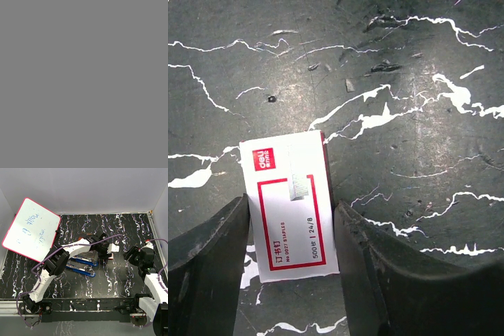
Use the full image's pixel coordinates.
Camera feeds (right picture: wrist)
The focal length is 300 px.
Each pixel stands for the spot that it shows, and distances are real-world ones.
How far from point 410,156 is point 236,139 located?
0.288 feet

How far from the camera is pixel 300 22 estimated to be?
5.89 inches

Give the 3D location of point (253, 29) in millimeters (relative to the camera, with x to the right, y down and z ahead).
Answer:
(-42, -71, 150)

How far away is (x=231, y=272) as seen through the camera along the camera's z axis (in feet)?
0.346

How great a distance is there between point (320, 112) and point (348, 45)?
0.035 meters

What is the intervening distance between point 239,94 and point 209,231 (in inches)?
3.22

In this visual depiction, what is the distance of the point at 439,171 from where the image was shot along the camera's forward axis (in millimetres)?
153

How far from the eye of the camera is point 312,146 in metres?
0.138

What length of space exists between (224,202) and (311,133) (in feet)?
0.200

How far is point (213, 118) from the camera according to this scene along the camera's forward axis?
152 mm

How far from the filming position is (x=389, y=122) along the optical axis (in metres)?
0.152

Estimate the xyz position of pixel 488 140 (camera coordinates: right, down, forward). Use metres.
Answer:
(0.070, -0.013, 0.152)

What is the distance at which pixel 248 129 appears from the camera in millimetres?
152

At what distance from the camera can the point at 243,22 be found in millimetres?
150
